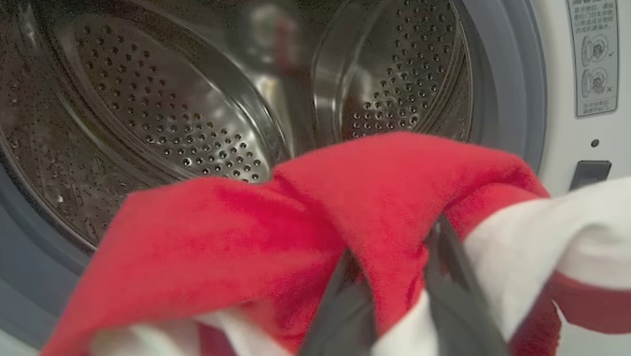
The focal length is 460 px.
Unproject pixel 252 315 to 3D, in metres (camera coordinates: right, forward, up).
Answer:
(-0.012, 0.095, -0.028)

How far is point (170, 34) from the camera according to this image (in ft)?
1.937

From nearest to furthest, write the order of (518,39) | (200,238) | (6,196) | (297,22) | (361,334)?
1. (361,334)
2. (200,238)
3. (518,39)
4. (6,196)
5. (297,22)

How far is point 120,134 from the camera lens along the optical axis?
64.8 centimetres

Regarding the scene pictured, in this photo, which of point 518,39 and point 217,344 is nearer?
point 217,344

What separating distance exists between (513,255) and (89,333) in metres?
0.081

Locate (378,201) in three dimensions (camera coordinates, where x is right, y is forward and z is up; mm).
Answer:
(13, 93, -5)

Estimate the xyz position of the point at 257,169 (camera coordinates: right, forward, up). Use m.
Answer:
(-0.077, 0.668, 0.010)

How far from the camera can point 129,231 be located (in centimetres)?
10.9

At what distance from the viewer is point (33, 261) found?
0.320 meters

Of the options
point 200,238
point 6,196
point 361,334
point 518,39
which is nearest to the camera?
point 361,334

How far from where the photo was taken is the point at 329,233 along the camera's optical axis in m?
0.102

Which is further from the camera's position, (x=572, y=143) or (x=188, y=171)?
(x=188, y=171)

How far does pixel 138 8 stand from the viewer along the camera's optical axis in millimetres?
578

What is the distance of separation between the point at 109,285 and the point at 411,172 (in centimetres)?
6.5

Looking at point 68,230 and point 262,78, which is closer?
point 68,230

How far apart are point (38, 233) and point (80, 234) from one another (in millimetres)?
39

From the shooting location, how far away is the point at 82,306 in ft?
0.312

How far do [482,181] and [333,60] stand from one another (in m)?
0.505

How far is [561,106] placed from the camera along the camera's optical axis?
24.1cm

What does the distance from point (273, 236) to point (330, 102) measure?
529mm

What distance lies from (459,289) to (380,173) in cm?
3.4

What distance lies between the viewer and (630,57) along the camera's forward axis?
0.224 meters
